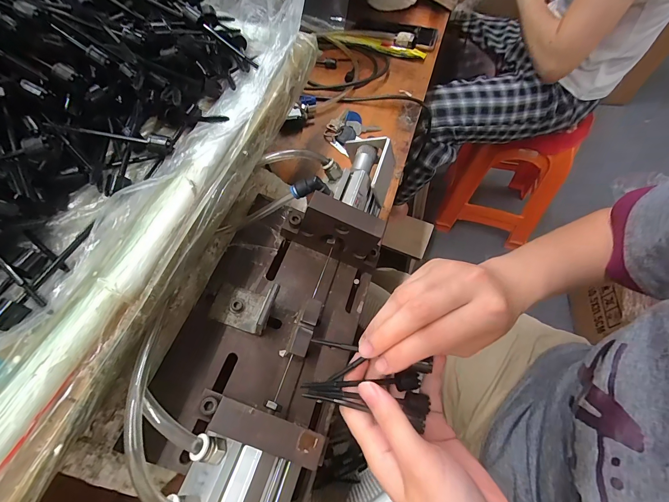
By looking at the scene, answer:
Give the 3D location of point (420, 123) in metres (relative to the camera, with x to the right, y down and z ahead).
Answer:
(0.178, -0.265, 0.649)

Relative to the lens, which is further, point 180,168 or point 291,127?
point 291,127

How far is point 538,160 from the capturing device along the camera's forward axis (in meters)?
0.90

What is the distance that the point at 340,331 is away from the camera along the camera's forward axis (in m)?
0.30

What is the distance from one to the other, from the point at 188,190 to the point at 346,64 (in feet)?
1.57

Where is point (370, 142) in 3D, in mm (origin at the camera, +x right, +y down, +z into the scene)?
(42, -125, 360)

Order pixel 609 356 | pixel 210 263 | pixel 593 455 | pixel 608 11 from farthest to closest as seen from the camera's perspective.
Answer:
pixel 608 11 > pixel 210 263 > pixel 609 356 > pixel 593 455

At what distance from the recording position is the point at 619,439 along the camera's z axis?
0.20m

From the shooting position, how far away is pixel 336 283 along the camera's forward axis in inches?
12.70

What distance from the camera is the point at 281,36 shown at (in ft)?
0.86

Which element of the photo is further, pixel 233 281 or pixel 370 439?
pixel 233 281

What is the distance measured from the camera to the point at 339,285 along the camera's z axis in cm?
32.1

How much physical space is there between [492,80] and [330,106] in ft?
1.36

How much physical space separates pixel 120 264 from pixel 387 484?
21.0 cm

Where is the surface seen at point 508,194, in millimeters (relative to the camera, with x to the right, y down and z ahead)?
(781, -255, 1407)

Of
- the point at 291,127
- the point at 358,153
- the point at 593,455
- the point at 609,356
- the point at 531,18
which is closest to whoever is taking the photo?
the point at 593,455

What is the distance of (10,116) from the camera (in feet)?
0.72

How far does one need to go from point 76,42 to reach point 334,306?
30.3 cm

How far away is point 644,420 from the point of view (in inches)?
7.84

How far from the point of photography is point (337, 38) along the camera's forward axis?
60.0 centimetres

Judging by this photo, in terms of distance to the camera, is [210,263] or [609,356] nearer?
[609,356]

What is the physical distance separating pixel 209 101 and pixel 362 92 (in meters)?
0.32

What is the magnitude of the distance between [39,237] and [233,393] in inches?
7.11
